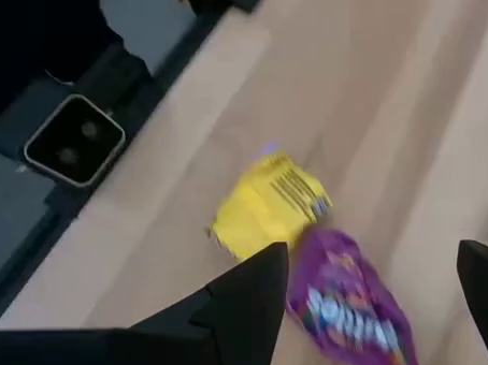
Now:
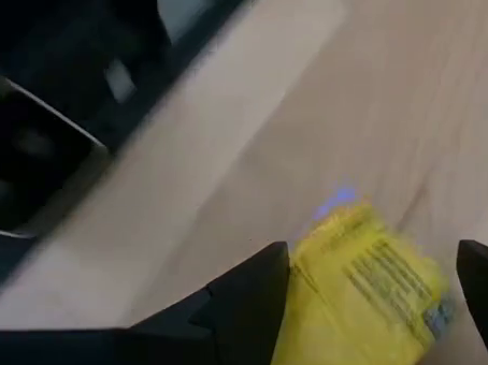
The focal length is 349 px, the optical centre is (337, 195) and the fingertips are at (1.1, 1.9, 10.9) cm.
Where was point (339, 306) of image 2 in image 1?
[267, 197]
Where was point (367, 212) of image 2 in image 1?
[283, 156]
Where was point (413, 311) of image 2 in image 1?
[305, 201]
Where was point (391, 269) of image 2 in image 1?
[294, 182]
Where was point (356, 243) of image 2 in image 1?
[276, 170]
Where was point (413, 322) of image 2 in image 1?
[304, 207]
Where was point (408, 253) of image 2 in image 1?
[304, 176]
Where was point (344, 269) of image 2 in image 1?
[270, 182]
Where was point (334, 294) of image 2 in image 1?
[264, 192]
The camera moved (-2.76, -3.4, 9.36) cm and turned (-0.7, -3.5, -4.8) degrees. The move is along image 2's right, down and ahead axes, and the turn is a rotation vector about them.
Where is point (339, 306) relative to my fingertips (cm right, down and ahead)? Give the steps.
Match in image 1: (267, 197)
Lens distortion: small
Without the rotation = (267, 197) rotated by (0.7, 3.5, 4.8) degrees = (289, 188)
Disparity in y = 188 - 306 = -118 px
Pixels from centre = 188 - 195 = -7 px
Depth = (focal length * move down - pixels from centre * move ahead) / disparity = (349 * (-3.4) - (-7) * 9.36) / (-118) = (-1186.6 - (-65.52)) / (-118) = -1121.08 / (-118) = 9.5 cm
Right of the camera = (x - centre x) * depth / focal length = (339 - 337) * 9.5 / 349 = 0.1 cm
Down from the camera = (y - centre y) * depth / focal length = (306 - 195) * 9.5 / 349 = 3.0 cm
Offset = (right, down, depth) - fingertips = (0.1, 3.0, 9.5) - (1.1, 1.9, 10.9) = (-1.0, 1.1, -1.4) cm
Between the fingers? yes
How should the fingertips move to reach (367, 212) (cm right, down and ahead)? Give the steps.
Match in image 1: (283, 156)
Lens distortion: small
Without the rotation = (283, 156) rotated by (0.7, 3.5, 4.8) degrees = (308, 149)
Disparity in y = 149 - 212 = -63 px
Pixels from centre = 149 - 195 = -46 px
Depth = (focal length * move down - pixels from centre * move ahead) / disparity = (349 * (-3.4) - (-46) * 9.36) / (-63) = (-1186.6 - (-430.56)) / (-63) = -756.04 / (-63) = 12.0 cm
Right of the camera = (x - centre x) * depth / focal length = (367 - 337) * 12.0 / 349 = 1.0 cm
Down from the camera = (y - centre y) * depth / focal length = (212 - 195) * 12.0 / 349 = 0.6 cm
Offset = (right, down, depth) - fingertips = (1.0, 0.6, 12.0) - (1.1, 1.9, 10.9) = (-0.1, -1.3, 1.1) cm
Between the fingers? maybe
